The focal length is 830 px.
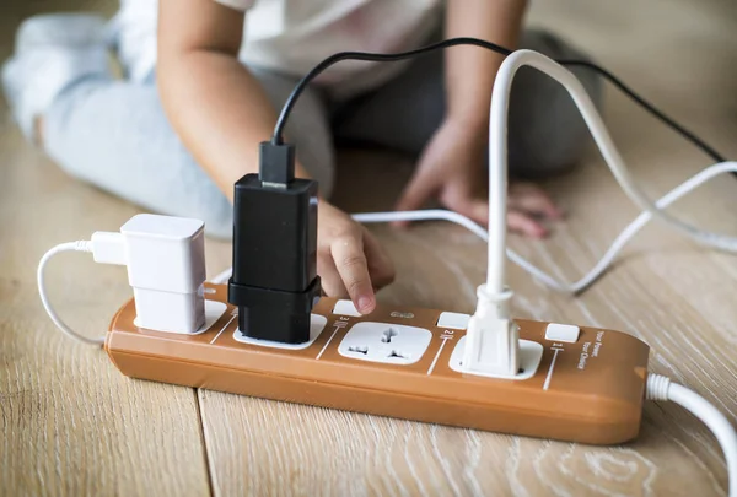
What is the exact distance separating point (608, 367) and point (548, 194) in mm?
401

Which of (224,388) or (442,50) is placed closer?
(224,388)

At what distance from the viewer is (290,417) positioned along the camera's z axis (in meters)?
0.48

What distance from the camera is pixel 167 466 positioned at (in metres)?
0.45

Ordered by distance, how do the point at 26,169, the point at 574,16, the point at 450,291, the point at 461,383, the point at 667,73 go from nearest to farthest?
the point at 461,383 → the point at 450,291 → the point at 26,169 → the point at 667,73 → the point at 574,16

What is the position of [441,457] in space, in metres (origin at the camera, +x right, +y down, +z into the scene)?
(0.04, 0.11, 0.45)

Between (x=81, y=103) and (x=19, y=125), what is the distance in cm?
17

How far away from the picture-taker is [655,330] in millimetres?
583

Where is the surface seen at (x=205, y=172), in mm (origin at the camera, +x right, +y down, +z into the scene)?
(-144, -67, 729)

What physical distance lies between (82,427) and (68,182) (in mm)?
431

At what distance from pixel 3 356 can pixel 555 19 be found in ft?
3.64

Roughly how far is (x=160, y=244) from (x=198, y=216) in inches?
11.0

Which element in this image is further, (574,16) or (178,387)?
(574,16)

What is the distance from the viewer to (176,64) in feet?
2.28

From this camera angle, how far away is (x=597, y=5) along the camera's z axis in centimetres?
146

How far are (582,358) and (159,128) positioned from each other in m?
0.50

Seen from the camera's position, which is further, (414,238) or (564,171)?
(564,171)

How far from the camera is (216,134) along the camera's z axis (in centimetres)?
65

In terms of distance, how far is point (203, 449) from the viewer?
0.46m

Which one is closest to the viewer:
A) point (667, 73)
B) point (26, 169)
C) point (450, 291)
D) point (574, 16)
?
point (450, 291)

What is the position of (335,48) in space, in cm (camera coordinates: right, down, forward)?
(-3, -21, 85)

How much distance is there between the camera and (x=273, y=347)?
1.56 ft

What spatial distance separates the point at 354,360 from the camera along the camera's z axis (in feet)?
1.52
